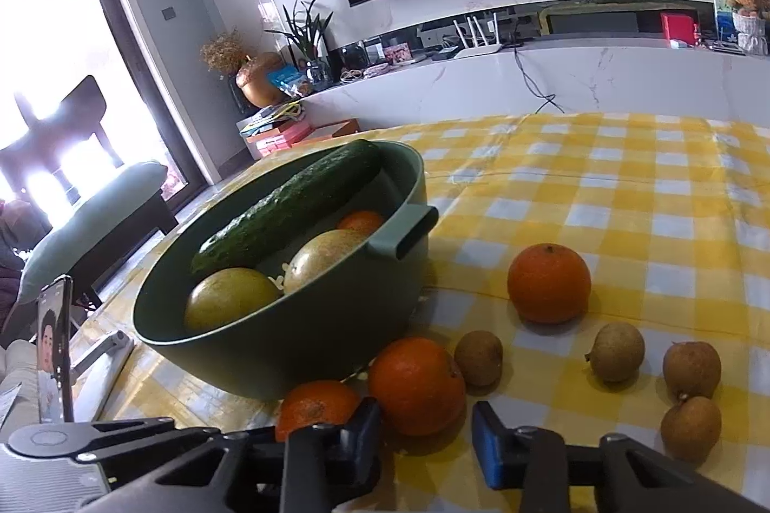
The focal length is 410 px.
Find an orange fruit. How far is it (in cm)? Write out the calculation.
Location: (416, 383)
Edges: (392, 342), (441, 429)
Size in pixels = sqrt((441 - 392)^2 + (429 - 342)^2) = 100 px
Real size: about 4.2 cm
Distance = focal length * real size / size in pixels = 410 * 4.2 / 100 = 17.2 cm
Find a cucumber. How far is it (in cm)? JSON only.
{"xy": [335, 178], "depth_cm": 24.7}
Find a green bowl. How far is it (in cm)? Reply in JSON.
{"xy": [323, 331], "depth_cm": 17.2}
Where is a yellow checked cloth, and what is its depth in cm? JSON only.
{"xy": [723, 234], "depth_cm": 21.6}
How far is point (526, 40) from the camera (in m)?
1.439
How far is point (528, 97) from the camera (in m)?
1.459
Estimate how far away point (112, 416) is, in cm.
26.7
